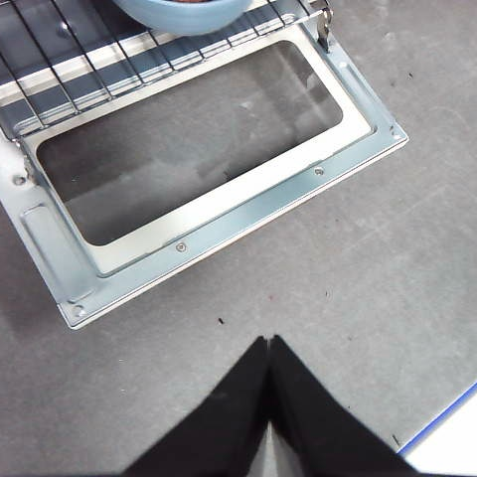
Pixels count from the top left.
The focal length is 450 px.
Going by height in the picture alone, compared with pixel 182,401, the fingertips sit higher.
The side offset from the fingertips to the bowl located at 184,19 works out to 0.06 m to the left.
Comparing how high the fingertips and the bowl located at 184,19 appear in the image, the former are lower.
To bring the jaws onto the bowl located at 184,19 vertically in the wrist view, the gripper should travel 0.10 m up.
